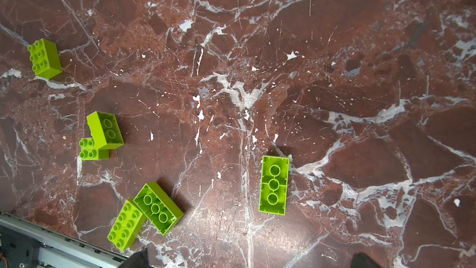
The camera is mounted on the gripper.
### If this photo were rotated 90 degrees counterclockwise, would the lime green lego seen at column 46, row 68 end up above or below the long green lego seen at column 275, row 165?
below

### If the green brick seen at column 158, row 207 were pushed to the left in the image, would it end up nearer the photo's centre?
no

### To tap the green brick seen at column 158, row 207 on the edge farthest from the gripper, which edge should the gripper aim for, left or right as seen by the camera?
left

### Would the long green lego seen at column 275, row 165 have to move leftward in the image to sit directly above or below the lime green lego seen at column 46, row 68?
yes

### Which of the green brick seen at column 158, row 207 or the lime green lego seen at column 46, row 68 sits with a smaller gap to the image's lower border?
the green brick

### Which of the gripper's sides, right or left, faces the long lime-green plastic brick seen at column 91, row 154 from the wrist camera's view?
left

